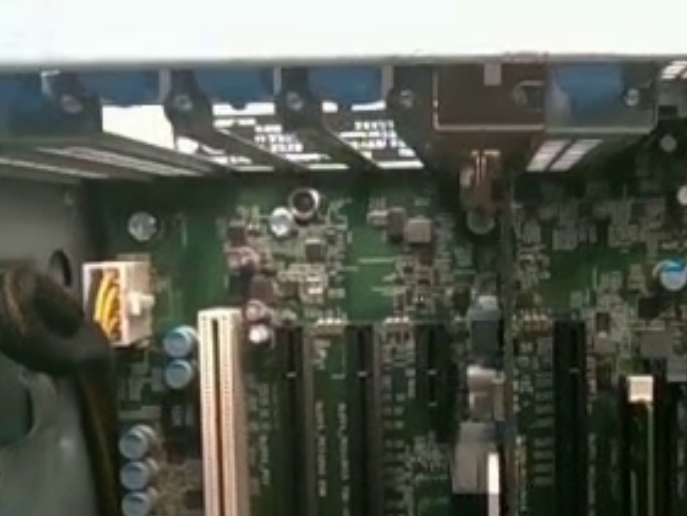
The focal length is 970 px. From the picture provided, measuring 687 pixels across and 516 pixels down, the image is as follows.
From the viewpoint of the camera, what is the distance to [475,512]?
0.694 ft

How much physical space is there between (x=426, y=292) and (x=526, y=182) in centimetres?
4.4

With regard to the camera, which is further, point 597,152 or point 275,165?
point 275,165

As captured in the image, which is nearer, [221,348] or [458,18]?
[458,18]

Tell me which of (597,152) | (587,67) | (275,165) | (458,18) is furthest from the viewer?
(275,165)

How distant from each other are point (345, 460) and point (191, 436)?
0.154 feet

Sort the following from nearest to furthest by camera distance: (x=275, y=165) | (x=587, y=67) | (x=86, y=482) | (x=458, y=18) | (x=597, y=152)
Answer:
(x=458, y=18)
(x=587, y=67)
(x=597, y=152)
(x=275, y=165)
(x=86, y=482)

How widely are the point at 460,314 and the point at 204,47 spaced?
0.529 feet

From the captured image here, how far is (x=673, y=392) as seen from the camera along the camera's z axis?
266 millimetres

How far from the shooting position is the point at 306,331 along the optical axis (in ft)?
0.95

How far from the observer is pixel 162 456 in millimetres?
297

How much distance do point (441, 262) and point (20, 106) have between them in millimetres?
137

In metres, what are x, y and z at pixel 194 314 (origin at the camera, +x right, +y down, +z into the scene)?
(-0.043, 0.017, 0.296)

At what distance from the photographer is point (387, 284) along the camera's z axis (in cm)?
28.8

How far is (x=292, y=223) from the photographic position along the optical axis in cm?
29.2

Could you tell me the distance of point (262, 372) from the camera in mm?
292

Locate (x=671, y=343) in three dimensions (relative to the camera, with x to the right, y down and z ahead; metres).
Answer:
(0.096, 0.025, 0.273)

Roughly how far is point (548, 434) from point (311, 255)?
8.8 cm

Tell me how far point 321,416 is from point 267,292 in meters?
0.04

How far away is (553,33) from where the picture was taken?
0.437 ft

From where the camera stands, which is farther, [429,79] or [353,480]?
[353,480]

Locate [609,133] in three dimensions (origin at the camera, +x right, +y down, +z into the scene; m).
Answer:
(0.049, -0.023, 0.174)

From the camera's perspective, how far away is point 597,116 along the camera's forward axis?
0.566 ft
